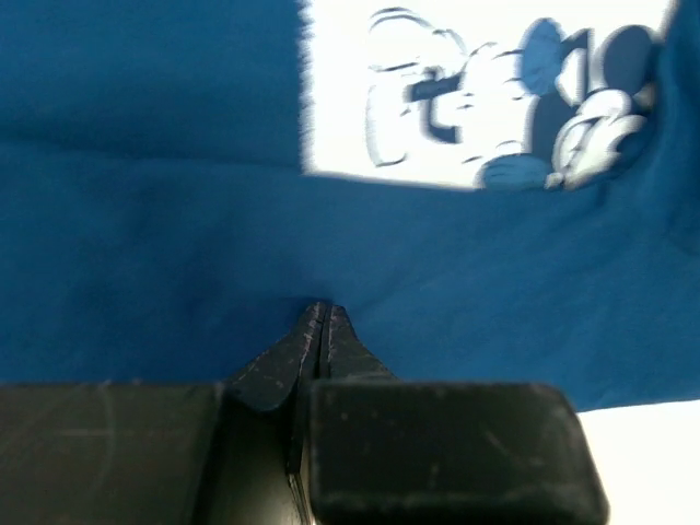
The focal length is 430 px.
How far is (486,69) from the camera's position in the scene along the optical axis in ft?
0.481

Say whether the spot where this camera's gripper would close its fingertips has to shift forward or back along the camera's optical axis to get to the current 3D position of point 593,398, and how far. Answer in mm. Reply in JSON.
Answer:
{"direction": "forward", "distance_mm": 40}

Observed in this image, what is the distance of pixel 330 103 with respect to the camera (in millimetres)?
138

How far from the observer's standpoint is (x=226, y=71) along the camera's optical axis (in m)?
0.129

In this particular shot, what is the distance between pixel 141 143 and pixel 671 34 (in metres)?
0.193

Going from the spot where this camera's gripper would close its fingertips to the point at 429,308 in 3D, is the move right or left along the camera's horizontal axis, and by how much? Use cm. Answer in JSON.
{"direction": "right", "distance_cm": 3.8}

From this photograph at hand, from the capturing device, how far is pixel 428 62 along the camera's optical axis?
142mm

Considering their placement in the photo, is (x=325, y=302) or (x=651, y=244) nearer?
(x=325, y=302)

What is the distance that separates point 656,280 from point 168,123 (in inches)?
8.06

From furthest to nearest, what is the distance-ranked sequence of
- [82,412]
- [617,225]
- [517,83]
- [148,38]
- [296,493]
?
[617,225] → [517,83] → [148,38] → [296,493] → [82,412]

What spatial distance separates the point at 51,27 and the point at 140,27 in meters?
0.023

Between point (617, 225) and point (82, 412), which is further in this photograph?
point (617, 225)

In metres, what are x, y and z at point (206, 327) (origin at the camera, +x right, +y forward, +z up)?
(-0.045, 0.142, -0.020)

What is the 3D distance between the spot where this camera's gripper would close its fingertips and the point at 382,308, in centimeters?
2.1

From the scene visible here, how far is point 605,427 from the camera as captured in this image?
206mm

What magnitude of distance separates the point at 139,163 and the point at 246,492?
10.9cm

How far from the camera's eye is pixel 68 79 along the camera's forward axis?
0.120 meters

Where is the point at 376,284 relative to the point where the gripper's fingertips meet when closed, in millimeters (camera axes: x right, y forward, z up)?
(18, 4, 10)

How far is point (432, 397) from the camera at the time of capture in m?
0.034

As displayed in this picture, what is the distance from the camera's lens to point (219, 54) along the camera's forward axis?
12.7 centimetres

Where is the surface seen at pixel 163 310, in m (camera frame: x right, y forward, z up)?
(-0.058, 0.138, -0.014)

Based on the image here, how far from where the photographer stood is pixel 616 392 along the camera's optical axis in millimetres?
193

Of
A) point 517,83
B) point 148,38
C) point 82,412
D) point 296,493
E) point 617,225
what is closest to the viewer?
point 82,412

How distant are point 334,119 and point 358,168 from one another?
0.059ft

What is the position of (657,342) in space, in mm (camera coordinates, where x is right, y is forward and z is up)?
(143, 192, -35)

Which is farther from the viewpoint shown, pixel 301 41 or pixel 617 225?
pixel 617 225

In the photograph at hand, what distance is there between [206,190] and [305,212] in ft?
0.106
